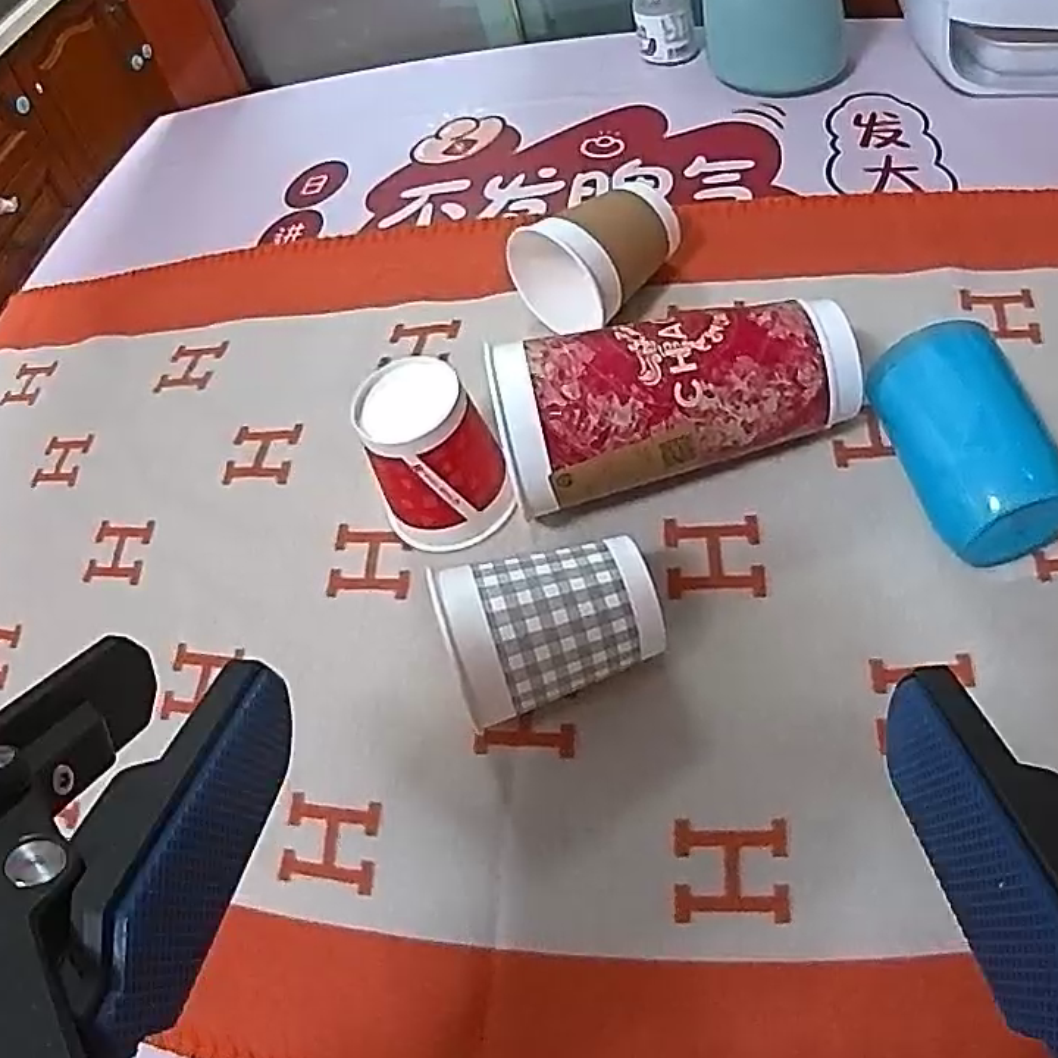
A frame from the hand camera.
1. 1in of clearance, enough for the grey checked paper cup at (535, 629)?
no
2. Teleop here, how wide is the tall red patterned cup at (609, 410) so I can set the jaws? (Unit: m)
around 0.071m
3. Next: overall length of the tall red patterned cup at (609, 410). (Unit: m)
around 0.167m
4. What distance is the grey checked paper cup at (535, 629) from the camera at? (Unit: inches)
around 13.4in
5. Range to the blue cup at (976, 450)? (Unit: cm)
around 36.1cm
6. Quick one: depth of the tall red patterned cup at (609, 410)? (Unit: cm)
around 39.0cm
